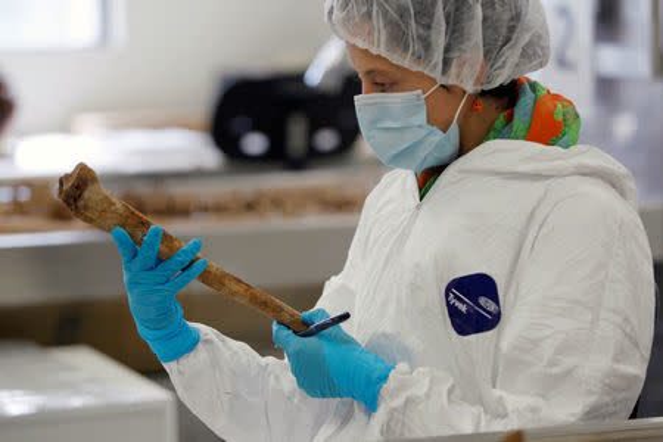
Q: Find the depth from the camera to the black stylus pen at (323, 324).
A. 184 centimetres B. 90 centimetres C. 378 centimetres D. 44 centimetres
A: A
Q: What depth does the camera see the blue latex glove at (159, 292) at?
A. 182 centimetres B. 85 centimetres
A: A
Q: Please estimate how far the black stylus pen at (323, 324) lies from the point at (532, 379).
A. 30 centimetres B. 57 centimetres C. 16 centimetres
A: A
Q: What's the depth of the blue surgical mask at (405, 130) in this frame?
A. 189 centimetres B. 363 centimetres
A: A
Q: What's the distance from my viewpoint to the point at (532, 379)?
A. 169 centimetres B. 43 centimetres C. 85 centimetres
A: A
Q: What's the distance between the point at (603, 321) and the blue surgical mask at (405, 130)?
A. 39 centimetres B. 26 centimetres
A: A
